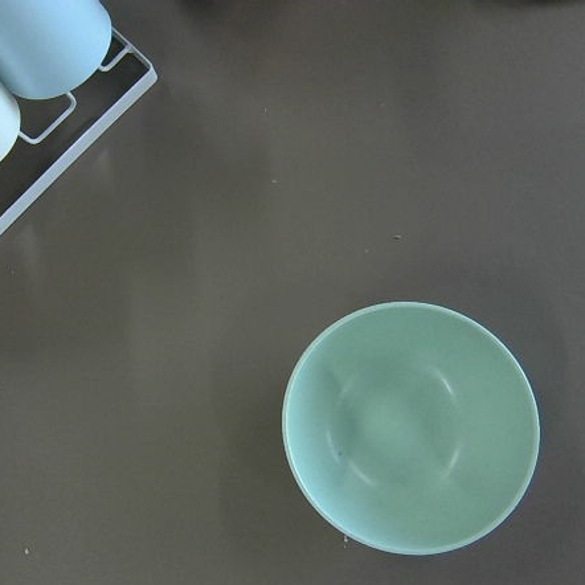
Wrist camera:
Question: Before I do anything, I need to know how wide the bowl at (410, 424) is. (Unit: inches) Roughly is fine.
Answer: 5 inches

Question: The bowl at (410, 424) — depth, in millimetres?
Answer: 381 millimetres

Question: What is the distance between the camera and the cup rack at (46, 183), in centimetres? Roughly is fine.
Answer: 44 centimetres

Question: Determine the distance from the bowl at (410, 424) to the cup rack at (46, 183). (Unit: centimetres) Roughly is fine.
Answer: 30 centimetres

